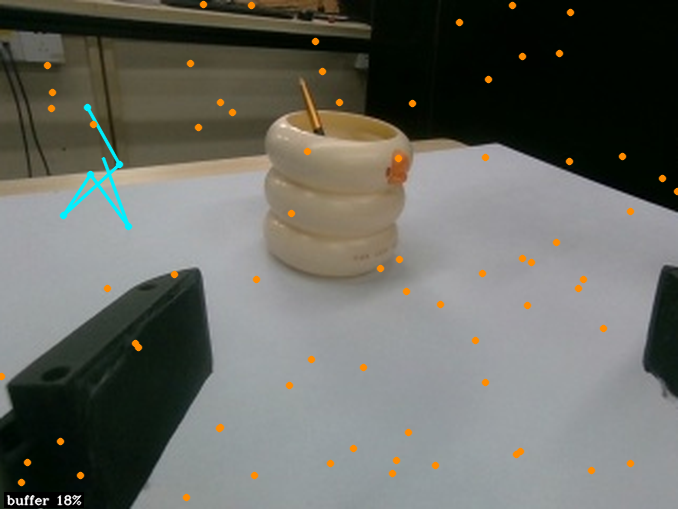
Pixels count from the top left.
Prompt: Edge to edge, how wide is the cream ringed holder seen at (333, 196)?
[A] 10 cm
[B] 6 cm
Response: [A] 10 cm

